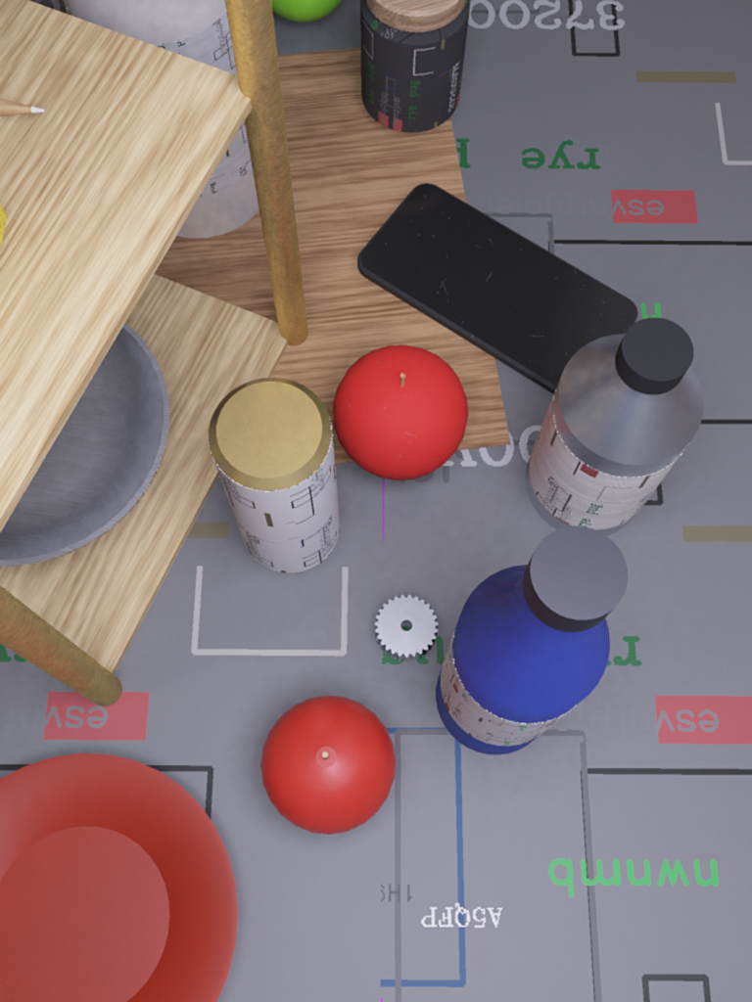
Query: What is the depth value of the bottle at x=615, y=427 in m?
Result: 0.453
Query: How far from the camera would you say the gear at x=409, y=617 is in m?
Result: 0.533
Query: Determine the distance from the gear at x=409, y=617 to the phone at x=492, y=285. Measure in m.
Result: 0.208
